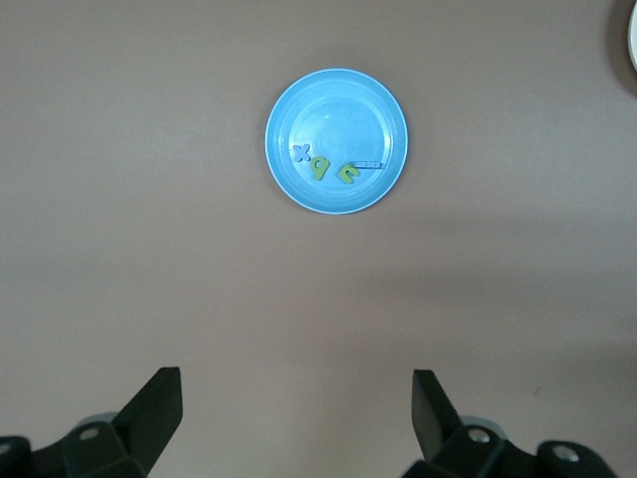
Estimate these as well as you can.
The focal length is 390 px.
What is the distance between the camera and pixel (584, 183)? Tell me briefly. Depth: 22.5 inches.
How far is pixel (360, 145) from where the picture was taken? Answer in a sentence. The depth is 22.4 inches.
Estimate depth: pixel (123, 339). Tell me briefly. Roughly 25.0 inches.
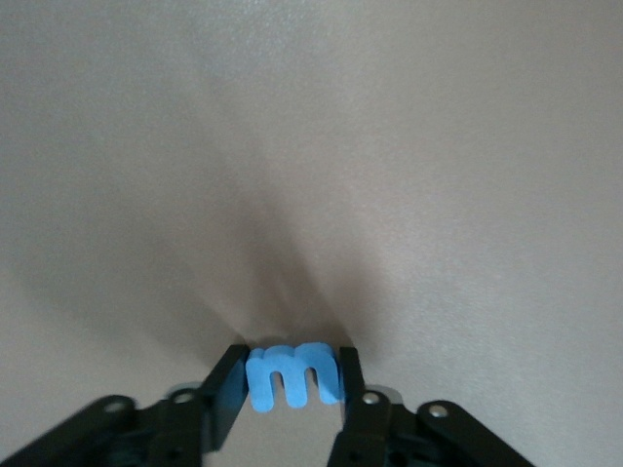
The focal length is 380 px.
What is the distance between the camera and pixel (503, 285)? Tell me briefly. Depth: 5.9 inches.
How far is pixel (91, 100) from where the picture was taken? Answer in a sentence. The depth is 5.4 inches.
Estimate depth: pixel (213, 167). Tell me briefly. Roughly 5.6 inches.
